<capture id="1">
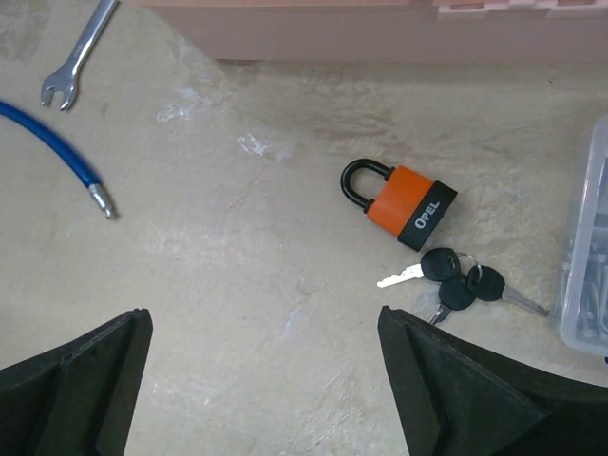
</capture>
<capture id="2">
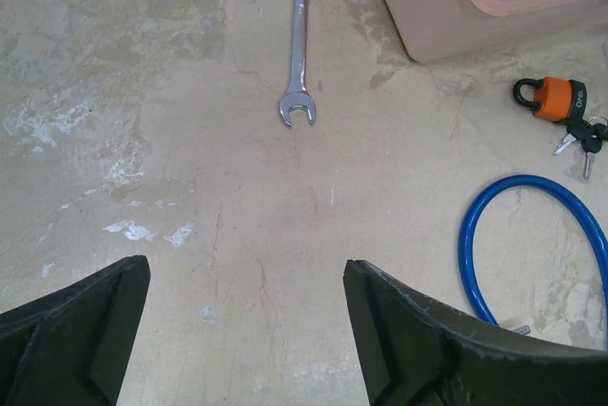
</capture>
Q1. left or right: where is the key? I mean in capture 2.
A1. right

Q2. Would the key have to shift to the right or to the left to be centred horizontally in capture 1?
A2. left

